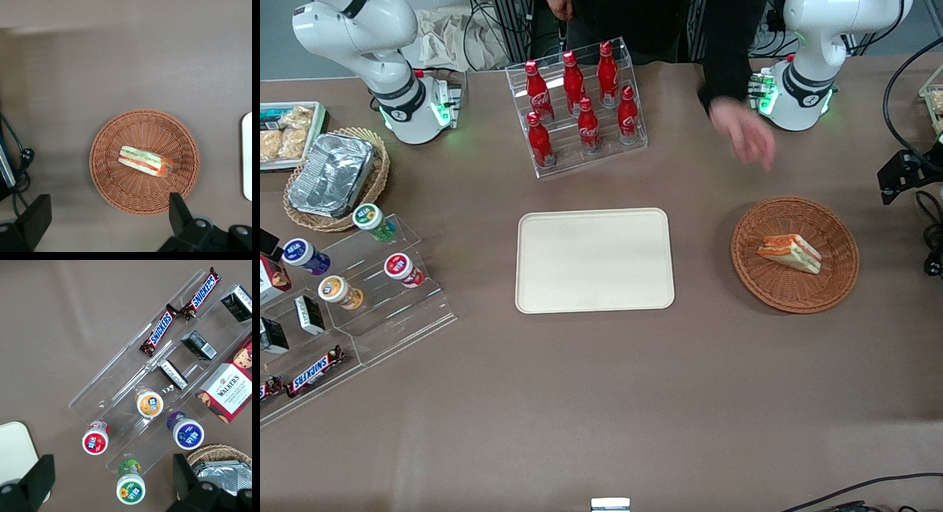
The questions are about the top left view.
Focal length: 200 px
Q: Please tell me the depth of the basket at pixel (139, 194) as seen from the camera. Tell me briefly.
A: In camera coordinates, the basket at pixel (139, 194) has a depth of 0.59 meters.
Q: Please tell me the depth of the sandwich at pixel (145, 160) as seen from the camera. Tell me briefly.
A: In camera coordinates, the sandwich at pixel (145, 160) has a depth of 0.49 meters.
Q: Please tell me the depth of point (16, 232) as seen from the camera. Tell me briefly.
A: In camera coordinates, point (16, 232) has a depth of 0.10 meters.
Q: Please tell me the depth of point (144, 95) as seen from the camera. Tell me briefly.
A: In camera coordinates, point (144, 95) has a depth of 0.58 meters.
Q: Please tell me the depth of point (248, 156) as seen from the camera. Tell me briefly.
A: In camera coordinates, point (248, 156) has a depth of 0.57 meters.
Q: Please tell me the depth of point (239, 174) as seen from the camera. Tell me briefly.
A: In camera coordinates, point (239, 174) has a depth of 0.58 meters.
